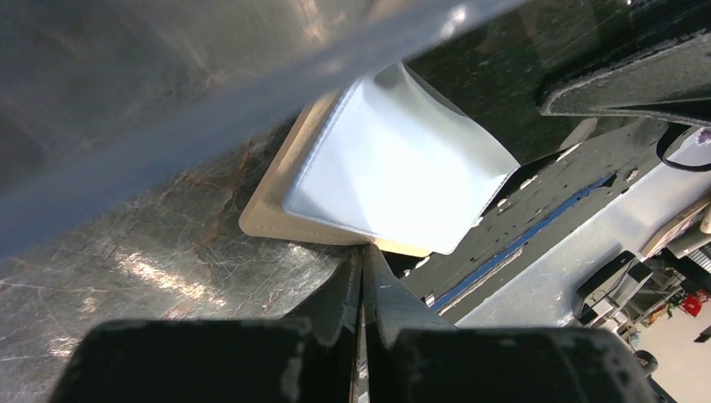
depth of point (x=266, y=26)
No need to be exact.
3 in

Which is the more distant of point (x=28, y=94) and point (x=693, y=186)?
point (x=693, y=186)

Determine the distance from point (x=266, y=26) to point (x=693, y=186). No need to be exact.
21 in

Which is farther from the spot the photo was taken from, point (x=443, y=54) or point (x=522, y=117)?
point (x=522, y=117)

